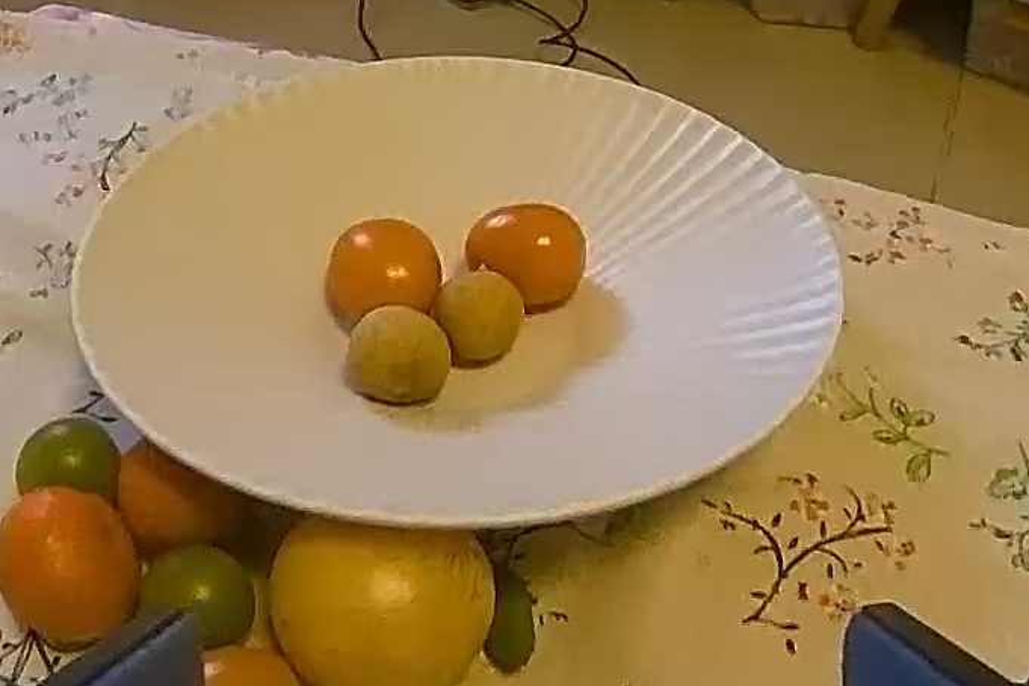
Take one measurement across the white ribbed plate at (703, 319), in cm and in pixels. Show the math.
True size ≈ 20.4 cm
Edges: (73, 293), (842, 293)
Size in the image = 842 - 73 = 769 px
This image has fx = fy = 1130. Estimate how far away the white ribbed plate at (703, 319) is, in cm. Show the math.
Distance = focal length × true size / size in the image = 1130 × 20.4 / 769 = 30.0 cm
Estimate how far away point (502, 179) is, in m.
0.364
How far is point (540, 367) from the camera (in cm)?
31.6
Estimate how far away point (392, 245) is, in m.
0.315
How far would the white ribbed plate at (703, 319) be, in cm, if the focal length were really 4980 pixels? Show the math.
Distance = focal length × true size / size in the image = 4980 × 20.4 / 769 = 132.1 cm
